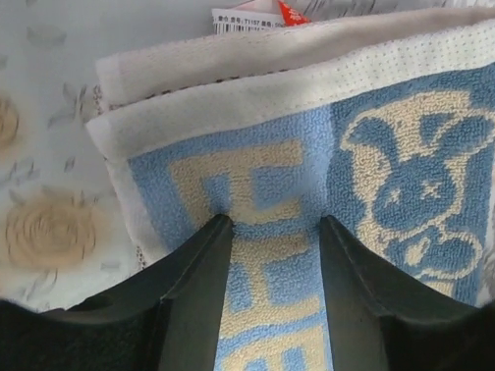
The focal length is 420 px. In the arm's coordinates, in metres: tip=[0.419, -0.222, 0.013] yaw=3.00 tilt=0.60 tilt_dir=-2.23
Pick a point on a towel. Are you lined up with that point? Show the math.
Towel: pixel (287, 126)
Where the gripper would land if lowered vertically: (274, 224)
Gap right in the picture ≈ 0.004 m
Gap up in the picture ≈ 0.036 m
Picture right, in the arm's axes = (cos(yaw), sin(yaw)) = (cos(3.00), sin(3.00)) = (-0.990, 0.141)
Picture up, in the arm's axes = (-sin(yaw), cos(yaw)) = (-0.141, -0.990)
Move = gap right × picture right + gap up × picture up = 0.004 × (-0.990, 0.141) + 0.036 × (-0.141, -0.990) = (-0.009, -0.035) m
Target = tip + move = (0.419, -0.222) + (-0.009, -0.035) = (0.410, -0.257) m
Distance to move = √((-0.009)² + (-0.035)²) = 0.036 m
Lined up (within 0.02 m)? 0.036 ≥ 0.02, so no
